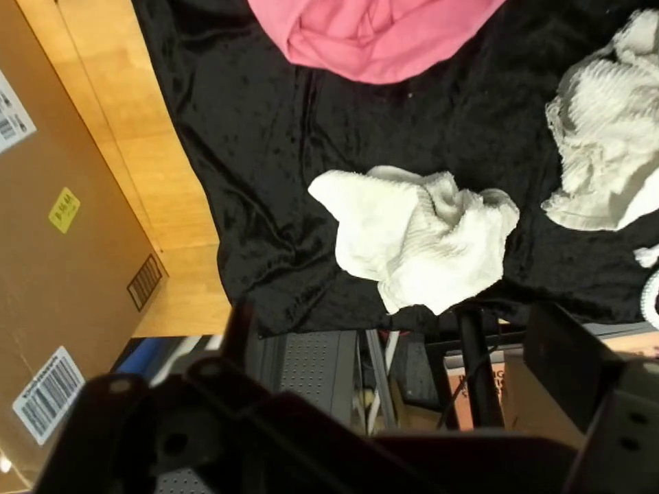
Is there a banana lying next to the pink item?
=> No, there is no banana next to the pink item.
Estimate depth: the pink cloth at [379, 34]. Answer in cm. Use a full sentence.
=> The z-distance from the camera to the pink cloth at [379, 34] is 45.7 centimetres.
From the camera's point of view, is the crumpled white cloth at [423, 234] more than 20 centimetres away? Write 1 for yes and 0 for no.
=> 1
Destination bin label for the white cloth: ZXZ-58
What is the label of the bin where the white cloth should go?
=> The white cloth should go in the bin labelled ZXZ-58.
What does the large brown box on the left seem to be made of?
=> It seems to be made of cardboard.
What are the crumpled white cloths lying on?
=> A black, velvety cloth
